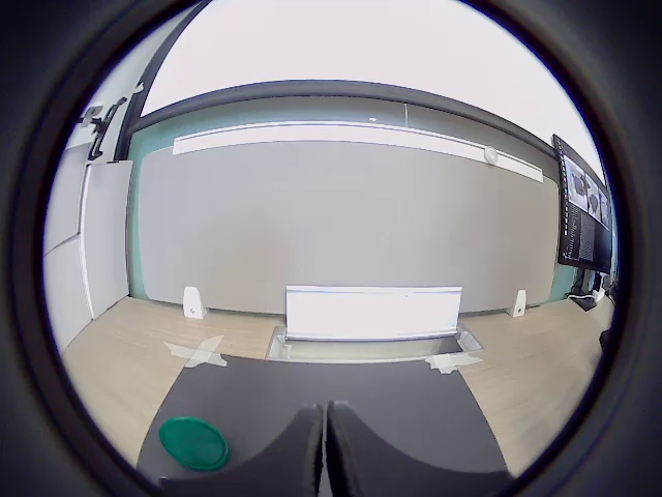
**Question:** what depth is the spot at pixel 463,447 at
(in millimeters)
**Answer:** ~194 mm

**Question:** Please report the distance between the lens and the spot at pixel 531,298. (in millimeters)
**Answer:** ~520 mm

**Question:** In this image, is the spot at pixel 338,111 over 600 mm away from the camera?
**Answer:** No

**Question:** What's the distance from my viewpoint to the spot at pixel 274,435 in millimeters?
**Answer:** ~238 mm

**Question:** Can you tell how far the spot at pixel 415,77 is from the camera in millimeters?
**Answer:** ~409 mm

